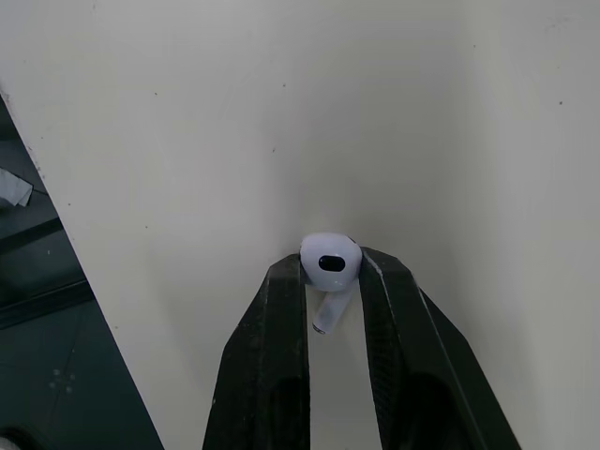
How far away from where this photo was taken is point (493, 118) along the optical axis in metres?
0.100

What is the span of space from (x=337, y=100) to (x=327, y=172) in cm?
1.9

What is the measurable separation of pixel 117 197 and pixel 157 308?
37mm

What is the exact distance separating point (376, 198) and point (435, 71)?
1.44 inches

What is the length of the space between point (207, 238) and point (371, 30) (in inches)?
2.82

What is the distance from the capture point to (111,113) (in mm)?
98

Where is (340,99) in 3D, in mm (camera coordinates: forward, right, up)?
(97, 10, 34)

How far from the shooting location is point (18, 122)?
0.102 meters

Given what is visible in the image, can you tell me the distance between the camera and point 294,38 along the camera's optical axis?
0.302ft

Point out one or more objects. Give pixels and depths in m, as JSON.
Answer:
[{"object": "held earbud", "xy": [329, 259], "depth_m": 0.092}]

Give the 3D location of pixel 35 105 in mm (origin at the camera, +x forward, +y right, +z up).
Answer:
(98, -72, 33)

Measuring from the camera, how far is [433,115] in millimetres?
99

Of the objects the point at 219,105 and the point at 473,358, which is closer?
the point at 473,358

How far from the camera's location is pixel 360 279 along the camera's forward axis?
94 millimetres

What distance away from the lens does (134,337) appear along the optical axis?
0.119m

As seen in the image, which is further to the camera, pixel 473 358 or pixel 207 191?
pixel 207 191

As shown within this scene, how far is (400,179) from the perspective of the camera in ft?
0.338
